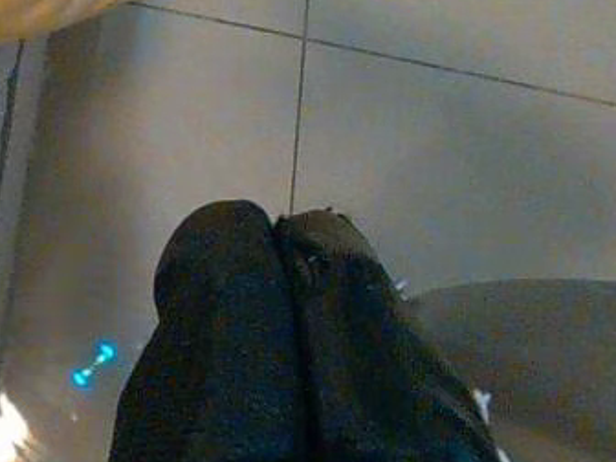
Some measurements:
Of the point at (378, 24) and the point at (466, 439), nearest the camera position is the point at (466, 439).
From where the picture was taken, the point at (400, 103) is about 79 cm away.
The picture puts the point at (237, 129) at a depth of 72 cm.
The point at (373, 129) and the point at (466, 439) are 72 cm apart.
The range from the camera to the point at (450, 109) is 82 cm.
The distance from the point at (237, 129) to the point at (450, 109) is 24 cm.
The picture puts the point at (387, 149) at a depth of 78 cm.
